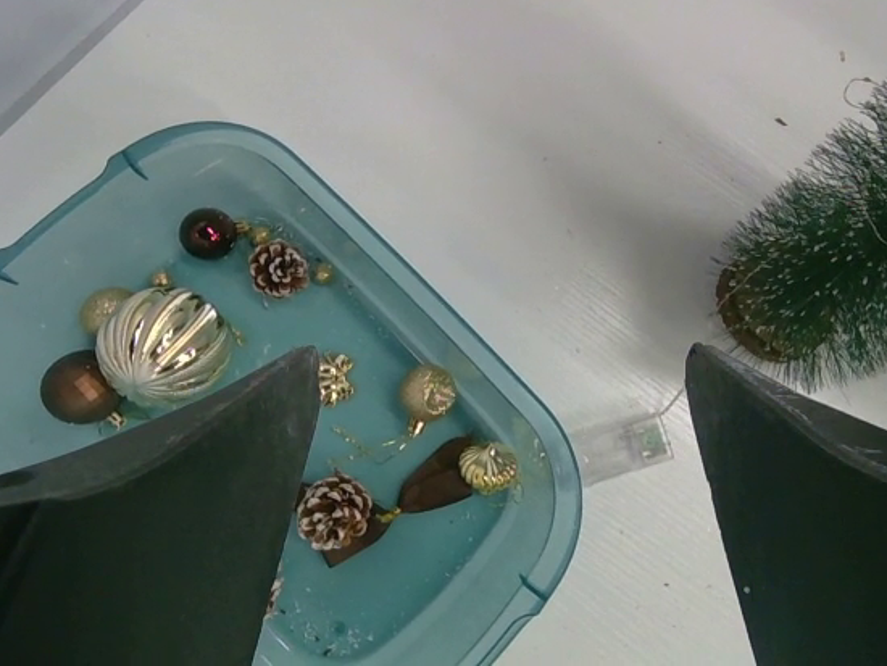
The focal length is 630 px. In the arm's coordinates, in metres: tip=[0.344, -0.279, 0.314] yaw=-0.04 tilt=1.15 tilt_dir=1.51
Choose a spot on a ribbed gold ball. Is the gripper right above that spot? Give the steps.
Ribbed gold ball: at (162, 345)
Spot straight below the gripper: (489, 423)
Error right in the picture ≈ -0.196 m
Error up in the picture ≈ 0.042 m
Picture right, in the arm's axes = (cos(yaw), sin(yaw)) = (cos(-0.04), sin(-0.04)) = (0.999, -0.040)
Picture up, in the arm's axes = (-sin(yaw), cos(yaw)) = (0.040, 0.999)
Move = error right × picture right + error up × picture up = -0.196 × (0.999, -0.040) + 0.042 × (0.040, 0.999) = (-0.194, 0.050) m
Goal = tip + move = (0.344, -0.279) + (-0.194, 0.050) = (0.150, -0.229) m
Distance to move = √((-0.194)² + 0.050²) = 0.200 m
Lined up (within 0.02 m)? 0.200 ≥ 0.02, so no
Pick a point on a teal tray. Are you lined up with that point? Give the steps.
Teal tray: at (552, 457)
Spot straight below the gripper: (489, 423)
Error right in the picture ≈ 0.036 m
Error up in the picture ≈ -0.023 m
Picture right, in the arm's axes = (cos(yaw), sin(yaw)) = (cos(-0.04), sin(-0.04)) = (0.999, -0.040)
Picture up, in the arm's axes = (-sin(yaw), cos(yaw)) = (0.040, 0.999)
Move = error right × picture right + error up × picture up = 0.036 × (0.999, -0.040) + (-0.023) × (0.040, 0.999) = (0.035, -0.024) m
Goal = tip + move = (0.344, -0.279) + (0.035, -0.024) = (0.379, -0.303) m
Distance to move = √(0.035² + (-0.024)²) = 0.042 m
Lined up (within 0.02 m)? 0.042 ≥ 0.02, so no
